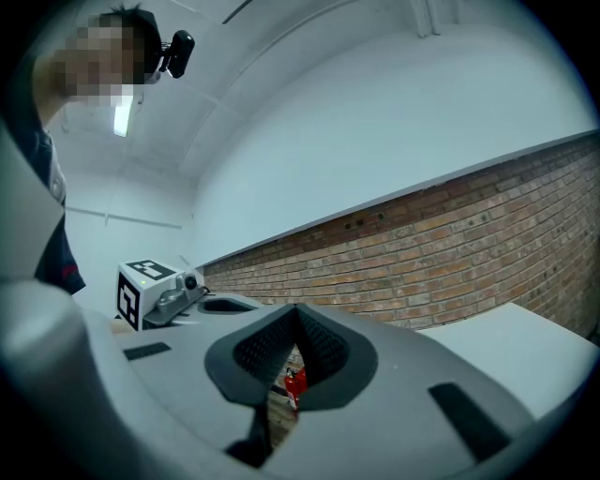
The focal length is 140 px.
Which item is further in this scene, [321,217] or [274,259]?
[274,259]

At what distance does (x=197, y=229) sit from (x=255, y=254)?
1.47 metres

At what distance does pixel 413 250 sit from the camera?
1.946 ft

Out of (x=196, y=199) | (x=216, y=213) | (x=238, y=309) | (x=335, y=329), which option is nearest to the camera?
(x=335, y=329)

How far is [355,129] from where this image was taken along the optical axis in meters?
0.69

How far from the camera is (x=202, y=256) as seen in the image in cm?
172.3

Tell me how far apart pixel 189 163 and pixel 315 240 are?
2666 mm

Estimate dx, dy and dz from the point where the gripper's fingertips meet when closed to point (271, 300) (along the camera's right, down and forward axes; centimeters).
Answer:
(-22.0, 47.3, 98.4)

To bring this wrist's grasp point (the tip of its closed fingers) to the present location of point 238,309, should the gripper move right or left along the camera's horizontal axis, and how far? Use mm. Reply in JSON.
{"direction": "left", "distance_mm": 69}

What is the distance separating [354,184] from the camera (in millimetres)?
670

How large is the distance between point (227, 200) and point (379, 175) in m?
1.47

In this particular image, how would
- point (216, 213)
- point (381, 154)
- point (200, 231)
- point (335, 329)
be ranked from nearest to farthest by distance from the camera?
point (335, 329) → point (381, 154) → point (216, 213) → point (200, 231)

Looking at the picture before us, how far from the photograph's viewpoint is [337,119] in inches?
30.04

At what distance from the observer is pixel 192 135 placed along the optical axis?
5.047ft

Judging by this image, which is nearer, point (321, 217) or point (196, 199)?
point (321, 217)

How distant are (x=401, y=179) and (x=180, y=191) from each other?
10.403ft

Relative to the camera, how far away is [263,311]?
0.09m

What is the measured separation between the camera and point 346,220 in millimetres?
825

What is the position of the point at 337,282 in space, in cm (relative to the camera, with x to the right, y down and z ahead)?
(23.1, 27.6, 80.5)

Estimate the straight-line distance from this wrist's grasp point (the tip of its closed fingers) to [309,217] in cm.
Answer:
72.3

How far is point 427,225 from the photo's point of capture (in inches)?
22.28

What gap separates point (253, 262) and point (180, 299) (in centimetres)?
119.8

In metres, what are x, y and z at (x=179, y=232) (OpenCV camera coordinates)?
(-2.026, -0.071, 1.990)

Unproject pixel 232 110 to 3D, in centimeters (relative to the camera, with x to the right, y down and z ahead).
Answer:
(-86.7, -163.2, 137.1)

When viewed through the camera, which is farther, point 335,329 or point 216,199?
point 216,199

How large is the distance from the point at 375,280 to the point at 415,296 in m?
0.22

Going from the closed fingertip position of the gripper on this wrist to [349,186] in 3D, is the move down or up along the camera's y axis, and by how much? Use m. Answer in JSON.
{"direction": "up", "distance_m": 0.312}
